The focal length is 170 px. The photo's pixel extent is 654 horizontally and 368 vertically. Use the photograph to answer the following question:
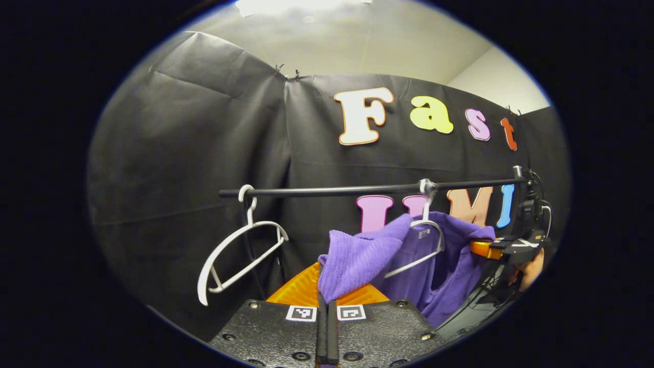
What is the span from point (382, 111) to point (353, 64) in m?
0.474

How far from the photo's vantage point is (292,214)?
64.1cm

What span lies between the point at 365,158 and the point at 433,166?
0.942 feet

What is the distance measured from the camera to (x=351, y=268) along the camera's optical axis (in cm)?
11.4

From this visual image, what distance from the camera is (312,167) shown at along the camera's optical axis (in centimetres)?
64.8

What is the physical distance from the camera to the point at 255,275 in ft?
0.963

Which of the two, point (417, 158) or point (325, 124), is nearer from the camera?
point (417, 158)

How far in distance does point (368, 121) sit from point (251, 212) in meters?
0.584

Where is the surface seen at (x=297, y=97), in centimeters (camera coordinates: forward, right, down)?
(67.9, -14.1, -49.3)

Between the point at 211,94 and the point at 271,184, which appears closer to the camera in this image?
the point at 211,94

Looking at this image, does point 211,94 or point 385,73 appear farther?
point 385,73

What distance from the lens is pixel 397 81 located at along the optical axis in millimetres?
597

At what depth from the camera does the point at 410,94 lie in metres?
0.582

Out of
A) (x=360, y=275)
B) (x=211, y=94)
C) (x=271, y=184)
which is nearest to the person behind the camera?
(x=360, y=275)

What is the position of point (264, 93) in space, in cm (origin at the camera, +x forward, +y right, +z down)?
(52.1, -24.9, -42.5)

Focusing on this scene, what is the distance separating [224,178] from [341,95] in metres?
0.625

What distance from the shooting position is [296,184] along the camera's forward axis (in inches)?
25.42

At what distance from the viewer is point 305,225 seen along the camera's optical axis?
63.8 centimetres

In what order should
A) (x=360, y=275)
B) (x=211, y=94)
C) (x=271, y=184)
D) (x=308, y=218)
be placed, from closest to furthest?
(x=360, y=275) → (x=211, y=94) → (x=271, y=184) → (x=308, y=218)

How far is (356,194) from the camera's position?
274 millimetres

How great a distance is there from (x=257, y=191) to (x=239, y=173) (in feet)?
0.647

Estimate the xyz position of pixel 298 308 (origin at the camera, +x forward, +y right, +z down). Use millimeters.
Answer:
(61, -14, 71)

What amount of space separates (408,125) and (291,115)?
518mm
